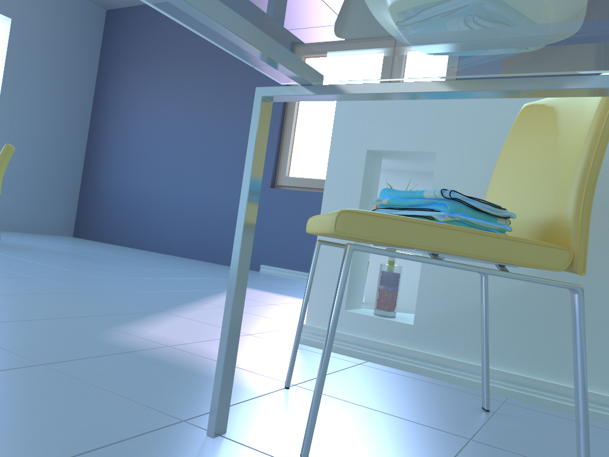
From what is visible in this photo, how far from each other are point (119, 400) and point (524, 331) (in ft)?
3.20

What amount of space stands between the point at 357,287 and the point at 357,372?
0.34 meters

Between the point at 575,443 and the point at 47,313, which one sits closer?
the point at 575,443

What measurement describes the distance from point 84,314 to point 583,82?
4.93ft

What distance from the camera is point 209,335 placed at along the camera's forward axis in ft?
5.20

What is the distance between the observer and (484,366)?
117 cm

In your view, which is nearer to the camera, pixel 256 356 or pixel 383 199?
pixel 383 199

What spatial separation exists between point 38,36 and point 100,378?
16.9 ft

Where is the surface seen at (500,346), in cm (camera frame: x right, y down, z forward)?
(51, 30, 136)

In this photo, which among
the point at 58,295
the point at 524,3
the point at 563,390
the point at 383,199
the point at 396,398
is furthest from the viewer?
the point at 58,295

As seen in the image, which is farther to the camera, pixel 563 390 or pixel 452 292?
pixel 452 292

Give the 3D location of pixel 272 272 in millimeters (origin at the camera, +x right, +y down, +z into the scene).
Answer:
(-268, 361, 4356)

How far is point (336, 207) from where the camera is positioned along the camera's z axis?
1.64 m

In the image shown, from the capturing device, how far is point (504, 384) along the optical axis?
4.39ft

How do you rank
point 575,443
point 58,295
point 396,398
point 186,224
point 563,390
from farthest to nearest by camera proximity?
point 186,224 > point 58,295 > point 563,390 > point 396,398 > point 575,443

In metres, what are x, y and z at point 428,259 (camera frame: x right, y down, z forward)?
(0.19, 0.05, 0.80)

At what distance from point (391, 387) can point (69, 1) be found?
5.56 metres

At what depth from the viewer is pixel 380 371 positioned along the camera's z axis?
4.69 feet

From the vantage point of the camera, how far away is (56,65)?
17.5ft

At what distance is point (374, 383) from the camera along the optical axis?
1.29 m

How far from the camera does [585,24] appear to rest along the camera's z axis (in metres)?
0.53

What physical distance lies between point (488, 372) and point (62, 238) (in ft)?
16.3

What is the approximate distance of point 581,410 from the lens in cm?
83
